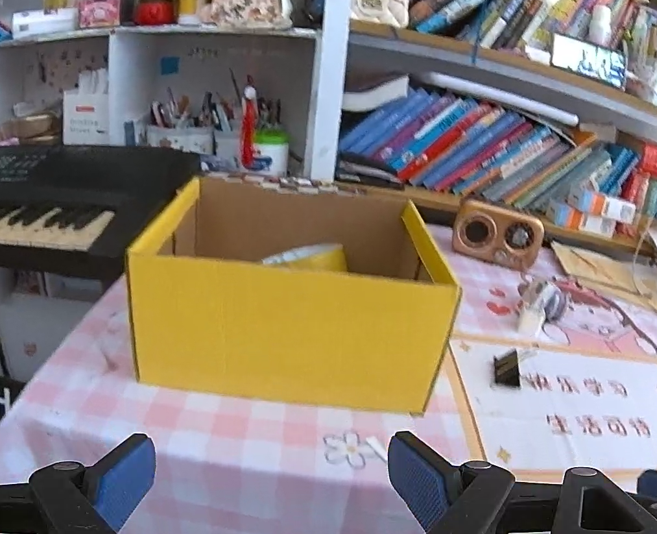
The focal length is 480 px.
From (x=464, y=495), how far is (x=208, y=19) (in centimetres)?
81.2

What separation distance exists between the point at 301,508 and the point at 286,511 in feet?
0.040

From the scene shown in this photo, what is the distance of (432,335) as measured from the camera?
348mm

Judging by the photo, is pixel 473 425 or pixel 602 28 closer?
pixel 473 425

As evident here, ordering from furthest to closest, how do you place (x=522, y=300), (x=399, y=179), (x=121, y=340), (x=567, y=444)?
1. (x=399, y=179)
2. (x=522, y=300)
3. (x=121, y=340)
4. (x=567, y=444)

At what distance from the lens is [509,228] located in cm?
69.4

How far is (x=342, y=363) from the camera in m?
0.357

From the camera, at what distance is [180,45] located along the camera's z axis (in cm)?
101.0

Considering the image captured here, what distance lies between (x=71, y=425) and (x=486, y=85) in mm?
919

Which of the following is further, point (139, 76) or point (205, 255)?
point (139, 76)

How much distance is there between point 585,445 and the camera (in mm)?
370

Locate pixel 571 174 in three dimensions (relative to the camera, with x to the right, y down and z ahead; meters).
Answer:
(0.492, -0.195, 0.882)

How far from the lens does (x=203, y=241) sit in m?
0.536

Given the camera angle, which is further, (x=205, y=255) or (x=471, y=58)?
(x=471, y=58)

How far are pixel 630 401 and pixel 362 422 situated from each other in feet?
1.031

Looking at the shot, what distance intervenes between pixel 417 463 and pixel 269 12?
2.484ft

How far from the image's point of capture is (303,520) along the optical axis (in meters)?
0.324

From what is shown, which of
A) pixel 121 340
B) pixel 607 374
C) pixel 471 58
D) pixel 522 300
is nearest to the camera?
pixel 121 340

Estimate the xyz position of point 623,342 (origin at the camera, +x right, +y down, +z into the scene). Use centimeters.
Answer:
(40.1, 8.7, 56.0)

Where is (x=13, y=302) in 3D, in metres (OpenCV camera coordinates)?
(-0.783, 0.071, 1.026)

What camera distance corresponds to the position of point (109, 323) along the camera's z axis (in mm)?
437

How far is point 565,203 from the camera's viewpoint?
884 millimetres

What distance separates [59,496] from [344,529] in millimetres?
304
